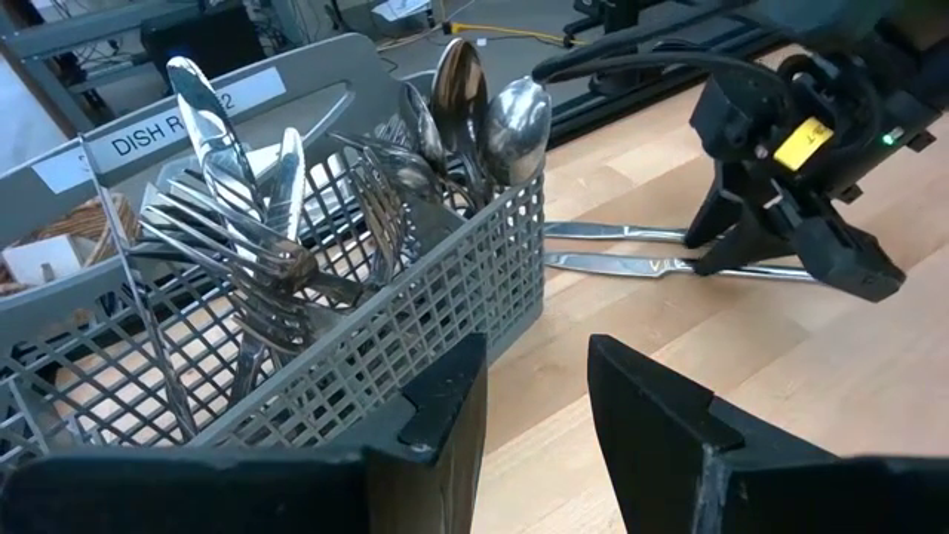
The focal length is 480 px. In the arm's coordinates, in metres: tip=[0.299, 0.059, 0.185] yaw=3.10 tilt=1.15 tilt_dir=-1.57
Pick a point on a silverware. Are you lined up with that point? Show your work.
Silverware: pixel (291, 223)
Spot straight below the gripper: below the picture
Offset right in the picture ≈ -0.095 m
Offset up in the picture ≈ 0.098 m
Picture right, in the arm's axes = (cos(yaw), sin(yaw)) = (cos(3.10), sin(3.10)) = (-0.999, 0.042)
Picture up, in the arm's axes = (-sin(yaw), cos(yaw)) = (-0.042, -0.999)
Move = offset right × picture right + offset up × picture up = -0.095 × (-0.999, 0.042) + 0.098 × (-0.042, -0.999) = (0.091, -0.102) m
New position = tip + move = (0.299, 0.059) + (0.091, -0.102) = (0.390, -0.043) m
Distance to move = √(0.091² + (-0.102)²) = 0.137 m
Lined up (within 0.02 m)? 0.137 ≥ 0.02, so no
